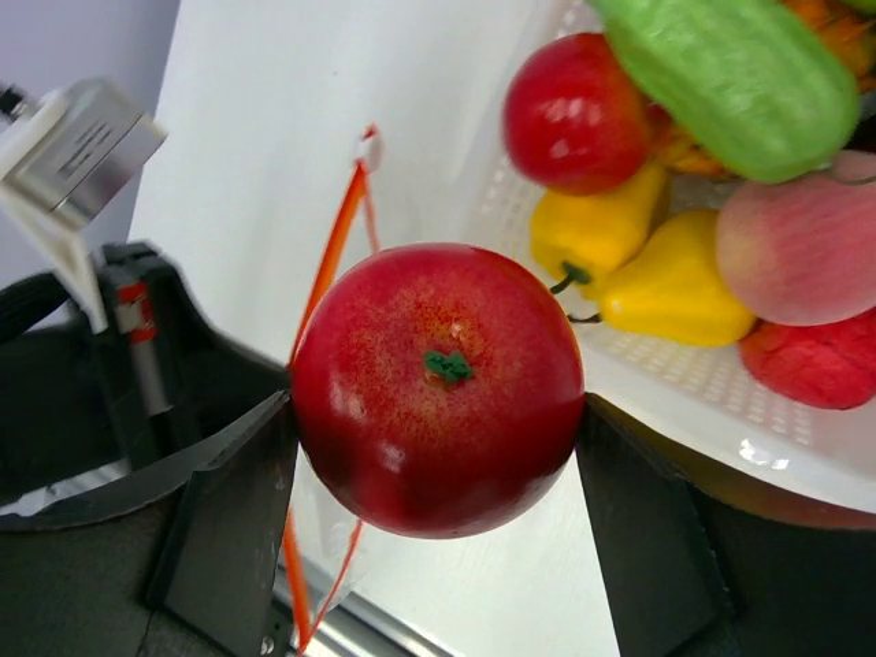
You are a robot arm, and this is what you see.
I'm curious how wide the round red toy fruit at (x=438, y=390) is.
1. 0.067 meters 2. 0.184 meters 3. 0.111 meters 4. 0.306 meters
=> 1. 0.067 meters
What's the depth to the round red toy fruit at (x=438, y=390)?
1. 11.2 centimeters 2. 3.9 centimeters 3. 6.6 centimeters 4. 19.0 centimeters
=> 1. 11.2 centimeters
